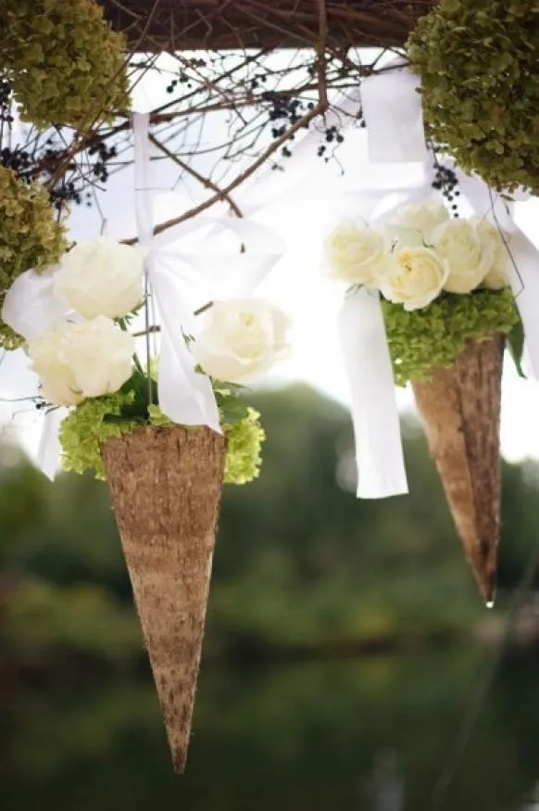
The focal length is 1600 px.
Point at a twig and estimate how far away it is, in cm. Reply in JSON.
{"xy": [241, 176], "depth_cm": 114.2}
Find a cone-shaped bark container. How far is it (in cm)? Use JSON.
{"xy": [169, 551], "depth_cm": 109.5}
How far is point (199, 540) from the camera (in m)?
1.104
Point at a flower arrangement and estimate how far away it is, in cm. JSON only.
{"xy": [443, 348], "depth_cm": 121.3}
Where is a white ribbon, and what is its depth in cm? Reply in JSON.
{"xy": [365, 305], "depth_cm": 122.4}
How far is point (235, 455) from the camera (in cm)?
117.6
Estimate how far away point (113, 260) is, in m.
1.099
